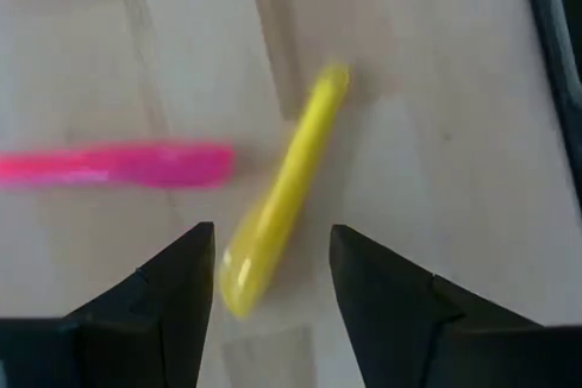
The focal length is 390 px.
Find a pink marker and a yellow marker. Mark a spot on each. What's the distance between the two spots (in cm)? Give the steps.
Pink marker: at (99, 164), depth ≈ 12.5 cm
Yellow marker: at (285, 192), depth ≈ 12.3 cm
Offset across the image ≈ 6.1 cm
Depth offset = 12.5 − 12.3 = 0.2 cm
Straight-line distance = √(offset across the image² + depth offset²) = √(6.1² + 0.2²) = 6.1 cm
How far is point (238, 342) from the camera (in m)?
0.130
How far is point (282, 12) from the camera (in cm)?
13.3
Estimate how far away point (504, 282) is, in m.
0.132
